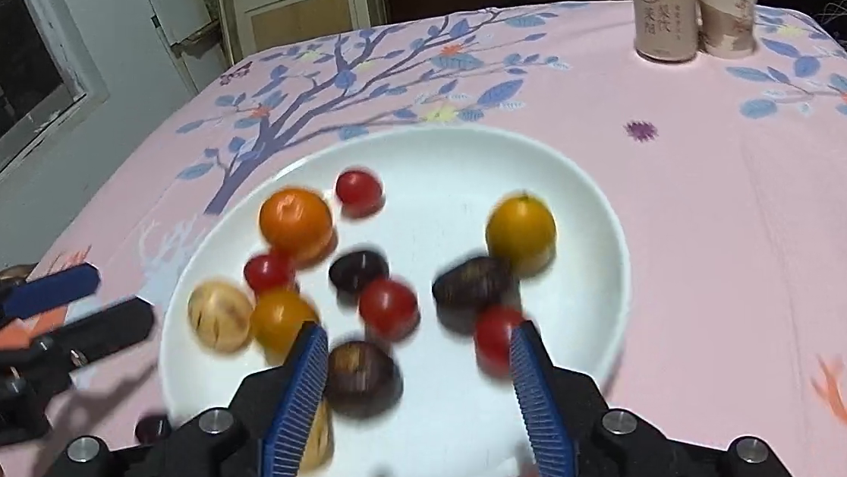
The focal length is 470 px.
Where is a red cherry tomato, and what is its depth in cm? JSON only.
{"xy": [385, 301], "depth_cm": 22.3}
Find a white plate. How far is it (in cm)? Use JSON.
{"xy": [448, 446], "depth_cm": 18.5}
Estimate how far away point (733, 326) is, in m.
0.19
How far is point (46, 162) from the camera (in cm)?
103.6
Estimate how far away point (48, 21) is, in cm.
101.0
